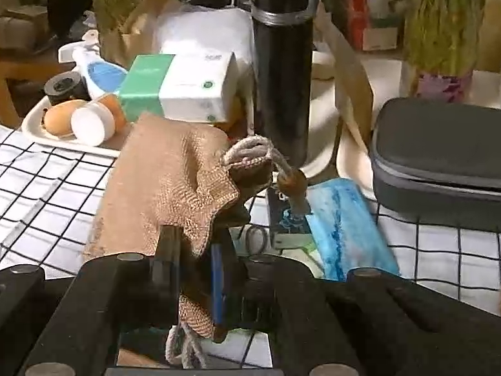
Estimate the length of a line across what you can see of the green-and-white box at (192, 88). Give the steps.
Actual size ≈ 14.7 cm
Opposite edges: (119, 88), (236, 88)
Apparent size = 236 - 119 = 117 px
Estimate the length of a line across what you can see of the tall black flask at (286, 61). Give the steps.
Actual size ≈ 6.0 cm
Opposite edges: (254, 61), (311, 62)
Apparent size = √((311 - 254)² + (62 - 61)²) = 57 px
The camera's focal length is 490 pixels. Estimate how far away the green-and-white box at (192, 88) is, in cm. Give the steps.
Distance from the camera = focal length × actual size / apparent size = 490 × 14.7 / 117 = 61.6 cm
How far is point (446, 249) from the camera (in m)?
0.440
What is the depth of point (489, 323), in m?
0.063
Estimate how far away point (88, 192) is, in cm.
57.4
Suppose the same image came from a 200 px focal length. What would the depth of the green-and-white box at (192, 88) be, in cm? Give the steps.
Distance from the camera = focal length × actual size / apparent size = 200 × 14.7 / 117 = 25.1 cm
